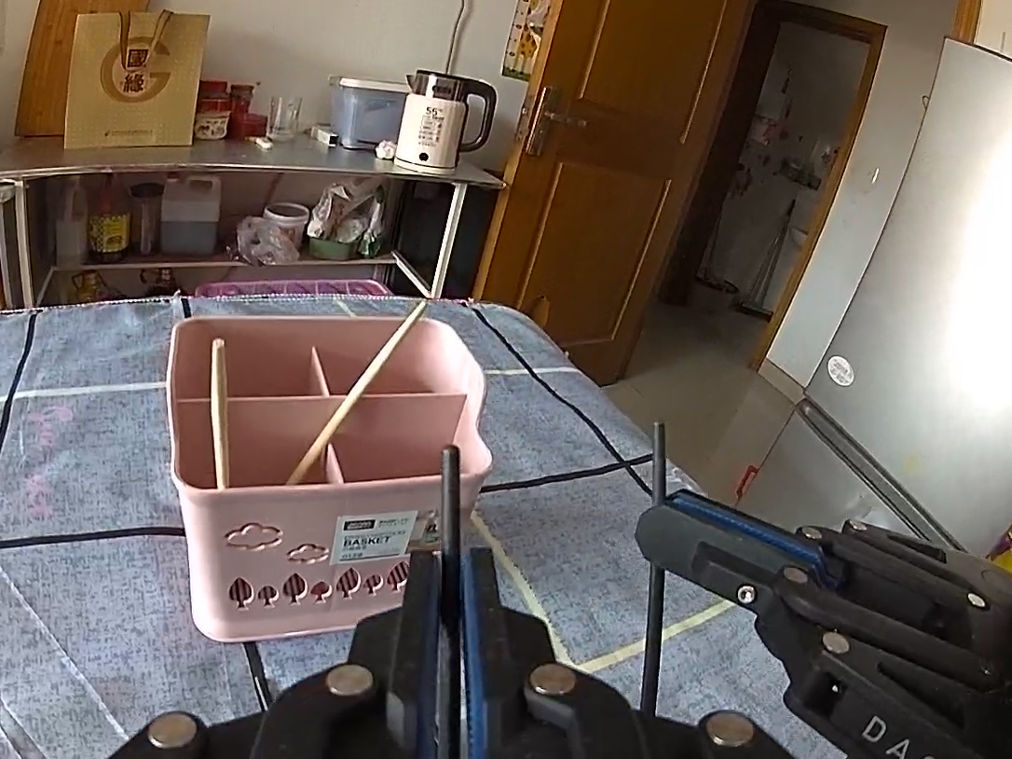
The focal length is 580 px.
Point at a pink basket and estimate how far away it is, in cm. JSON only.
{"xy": [323, 524], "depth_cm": 24.8}
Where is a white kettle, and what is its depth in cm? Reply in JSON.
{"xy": [440, 123], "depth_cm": 115.6}
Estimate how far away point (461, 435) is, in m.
0.29
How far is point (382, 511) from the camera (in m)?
0.26
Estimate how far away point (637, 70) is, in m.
1.29
